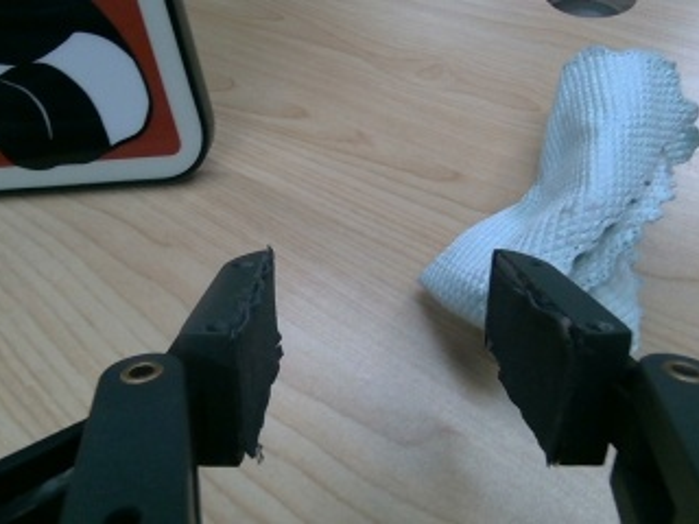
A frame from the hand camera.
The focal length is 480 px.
Relative to the camera, the cloth at pixel 590,186 sits at a depth of 145 millimetres.
The distance between the lens and point 446,121 is 223 millimetres.
The cloth at pixel 590,186 and point 682,201 are 70 millimetres apart.
